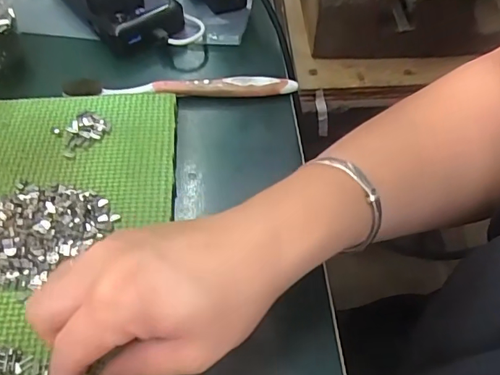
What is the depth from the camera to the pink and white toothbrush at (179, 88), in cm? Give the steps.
Opposite edges: (62, 88), (298, 86)
Actual size across the view ~ 18.7 cm
Size in the image = sqrt((298 - 62)**2 + (88 - 86)**2) = 236 px
Focal length ~ 490 px
Distance from the camera = focal length * actual size / size in the image = 490 * 18.7 / 236 = 38.8 cm
